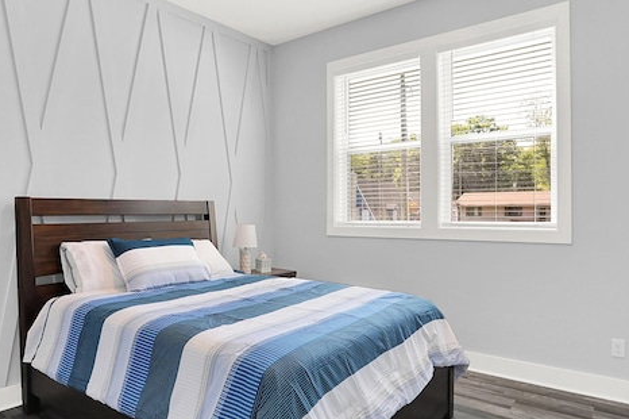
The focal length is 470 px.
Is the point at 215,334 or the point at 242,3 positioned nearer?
the point at 215,334

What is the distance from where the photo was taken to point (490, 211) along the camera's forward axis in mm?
3604

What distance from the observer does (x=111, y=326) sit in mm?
2228

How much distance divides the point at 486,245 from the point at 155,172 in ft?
8.61

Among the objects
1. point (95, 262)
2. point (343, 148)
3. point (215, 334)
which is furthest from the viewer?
point (343, 148)

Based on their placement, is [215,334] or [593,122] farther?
[593,122]

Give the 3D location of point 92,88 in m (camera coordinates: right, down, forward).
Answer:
(-1.59, -0.86, 3.25)

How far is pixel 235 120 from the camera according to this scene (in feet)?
14.6

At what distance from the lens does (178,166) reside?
389cm

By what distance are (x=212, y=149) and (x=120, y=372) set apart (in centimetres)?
248

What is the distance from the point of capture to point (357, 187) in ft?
14.4

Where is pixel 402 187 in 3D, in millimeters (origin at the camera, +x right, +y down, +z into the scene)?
(751, -190, 4063)

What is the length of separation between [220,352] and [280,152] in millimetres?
3242

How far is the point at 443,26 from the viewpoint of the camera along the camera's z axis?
3.75 m

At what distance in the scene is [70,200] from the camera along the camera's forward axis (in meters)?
3.06

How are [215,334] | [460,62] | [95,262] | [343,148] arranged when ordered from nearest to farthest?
1. [215,334]
2. [95,262]
3. [460,62]
4. [343,148]

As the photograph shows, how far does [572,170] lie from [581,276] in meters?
0.70

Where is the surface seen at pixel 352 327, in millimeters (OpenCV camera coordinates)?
(169, 529, 2105)

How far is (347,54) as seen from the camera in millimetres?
4308

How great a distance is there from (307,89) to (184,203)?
5.53ft

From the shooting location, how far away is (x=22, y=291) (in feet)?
9.06

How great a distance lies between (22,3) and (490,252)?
3.61 m

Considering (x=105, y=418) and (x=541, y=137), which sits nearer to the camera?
(x=105, y=418)
